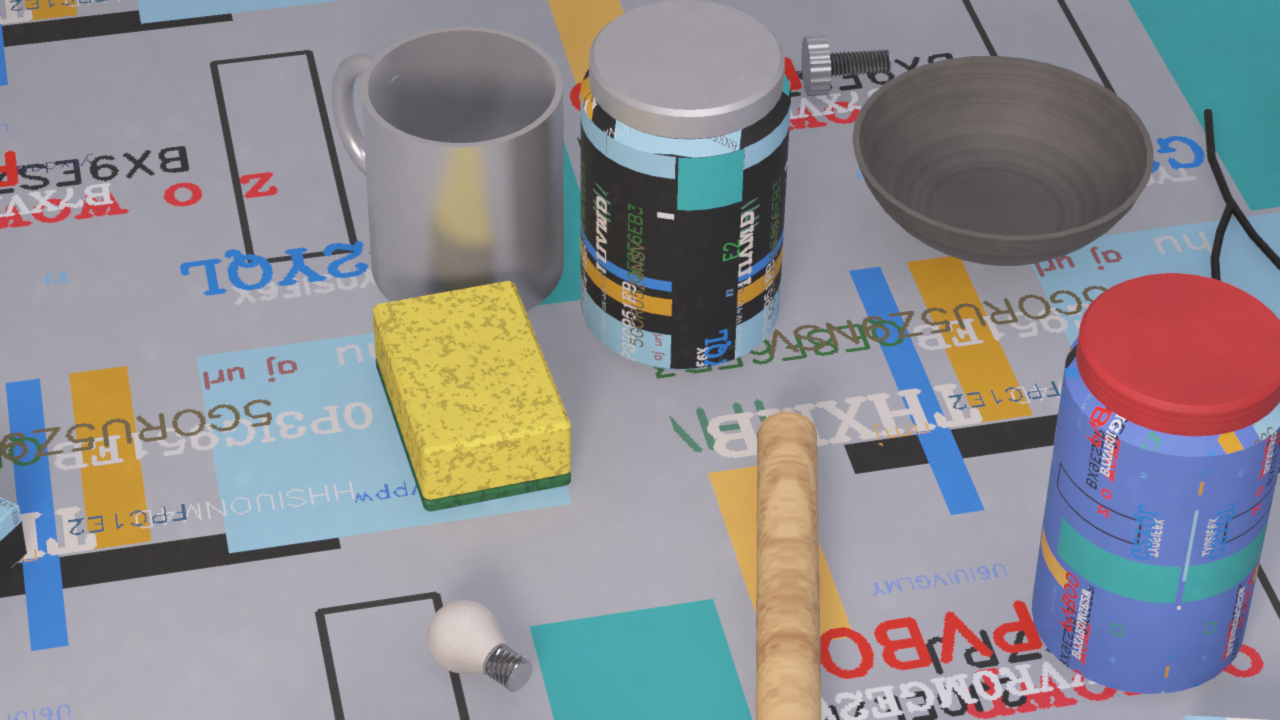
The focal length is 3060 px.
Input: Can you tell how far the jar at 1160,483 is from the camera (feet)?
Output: Relative to the camera, the jar at 1160,483 sits at a depth of 3.6 ft.
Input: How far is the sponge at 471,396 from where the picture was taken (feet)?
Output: In camera coordinates, the sponge at 471,396 has a depth of 4.1 ft.
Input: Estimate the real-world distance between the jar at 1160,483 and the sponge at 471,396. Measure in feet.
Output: The jar at 1160,483 and the sponge at 471,396 are 1.0 ft apart.
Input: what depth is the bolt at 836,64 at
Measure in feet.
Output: The range from the camera to the bolt at 836,64 is 4.8 ft.
